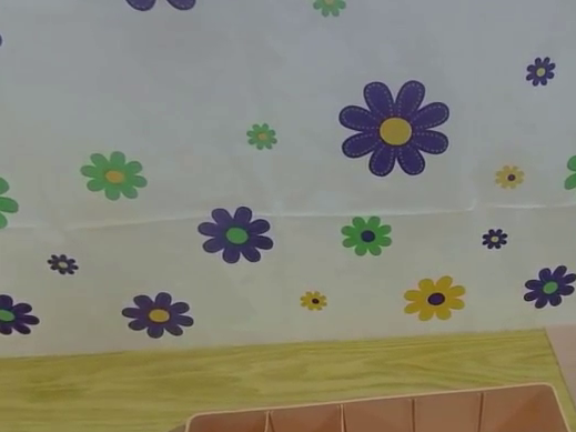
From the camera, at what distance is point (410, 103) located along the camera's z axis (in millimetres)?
505

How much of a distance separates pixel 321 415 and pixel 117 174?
11.90 inches

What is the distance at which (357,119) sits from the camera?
1.712 feet

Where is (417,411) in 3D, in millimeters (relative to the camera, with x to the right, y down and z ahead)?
(109, 187, 463)

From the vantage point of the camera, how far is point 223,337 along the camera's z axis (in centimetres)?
65.5

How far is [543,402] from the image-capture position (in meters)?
0.45

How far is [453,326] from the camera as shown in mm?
619

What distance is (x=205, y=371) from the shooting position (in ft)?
2.08

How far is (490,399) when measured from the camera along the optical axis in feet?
1.48

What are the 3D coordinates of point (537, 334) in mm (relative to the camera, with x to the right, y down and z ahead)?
(285, 150, 603)

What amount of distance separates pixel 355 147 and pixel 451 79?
0.11m

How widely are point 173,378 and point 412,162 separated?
360 mm

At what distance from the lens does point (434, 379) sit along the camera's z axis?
567 millimetres

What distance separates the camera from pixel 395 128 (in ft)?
1.70

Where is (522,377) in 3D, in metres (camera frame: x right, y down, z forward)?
(0.245, 0.189, 0.550)
